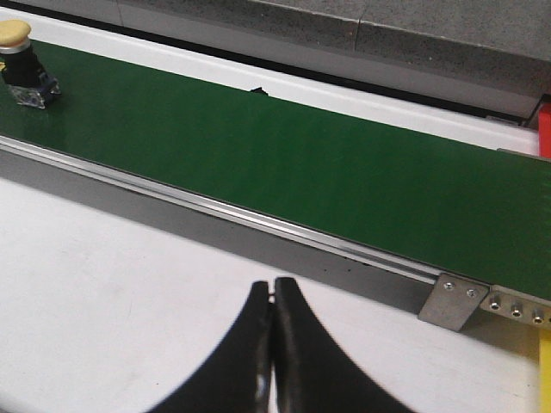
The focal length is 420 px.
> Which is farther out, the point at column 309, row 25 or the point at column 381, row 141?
The point at column 309, row 25.
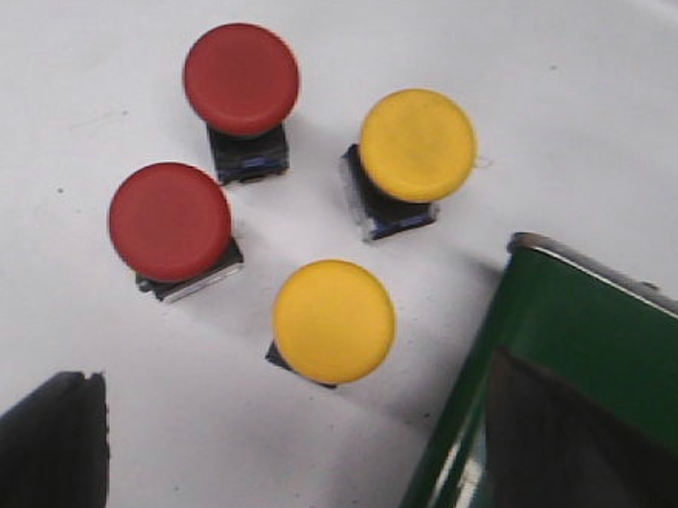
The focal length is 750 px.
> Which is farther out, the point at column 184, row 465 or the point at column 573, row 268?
The point at column 184, row 465.
